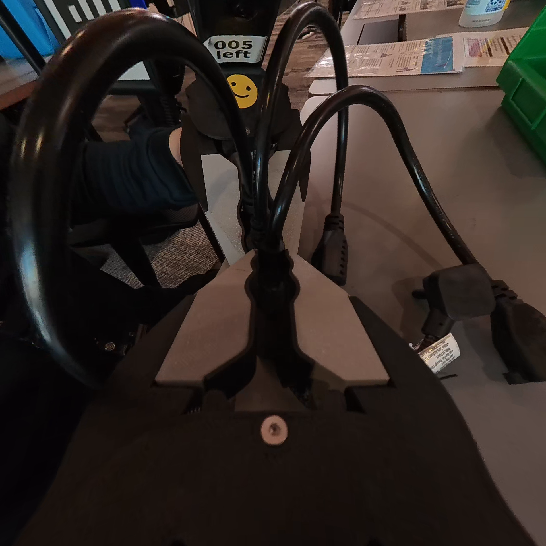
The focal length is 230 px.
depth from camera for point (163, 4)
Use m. The camera is 1.467 m from point (163, 4).
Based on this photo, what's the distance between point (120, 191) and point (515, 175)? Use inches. Around 18.5 in, point to point.
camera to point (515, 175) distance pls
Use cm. The camera is 25.0 cm from point (515, 175).
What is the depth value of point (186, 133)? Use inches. It's about 6.5 in away.
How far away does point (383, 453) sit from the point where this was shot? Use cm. Close to 4.6 cm.
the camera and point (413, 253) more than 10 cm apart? Yes
